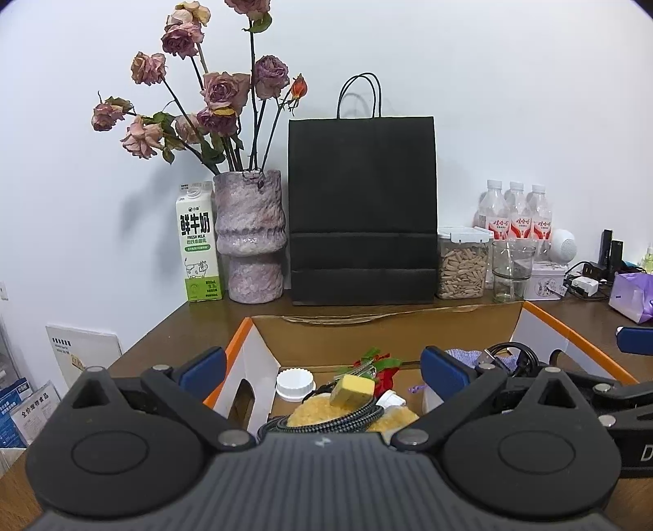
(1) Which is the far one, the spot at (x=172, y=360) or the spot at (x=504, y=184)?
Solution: The spot at (x=504, y=184)
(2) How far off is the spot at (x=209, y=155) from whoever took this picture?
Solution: 0.476m
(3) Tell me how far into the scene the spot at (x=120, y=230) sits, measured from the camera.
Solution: 0.652m
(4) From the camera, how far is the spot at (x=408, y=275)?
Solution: 0.510m
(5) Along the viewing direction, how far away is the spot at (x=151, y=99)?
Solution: 0.559m
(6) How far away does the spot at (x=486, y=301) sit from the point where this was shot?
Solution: 0.503m
